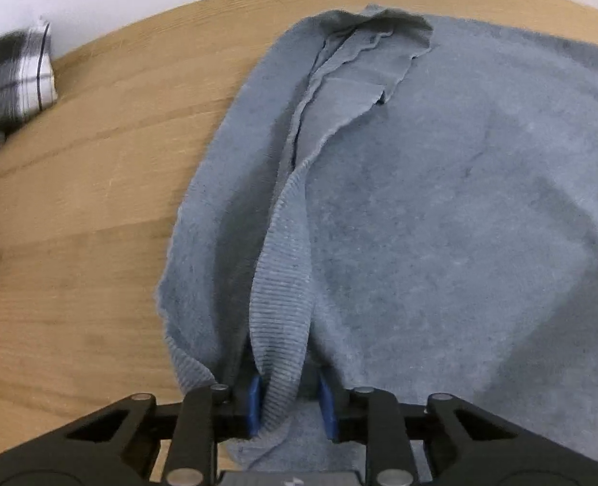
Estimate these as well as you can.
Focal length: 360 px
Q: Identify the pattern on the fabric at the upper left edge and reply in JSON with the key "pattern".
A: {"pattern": "plaid"}
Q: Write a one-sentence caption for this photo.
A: A robotic gripper holds a fold of grey-blue fabric over a wooden surface.
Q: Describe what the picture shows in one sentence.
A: A black gripper with blue on its fingertips is closing around a ribbed fold of grey-blue cloth spread on a light wooden surface, with a bit of checked fabric at the left edge.
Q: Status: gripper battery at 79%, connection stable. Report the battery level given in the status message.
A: 79%
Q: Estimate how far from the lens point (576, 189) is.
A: about 17.5 centimeters
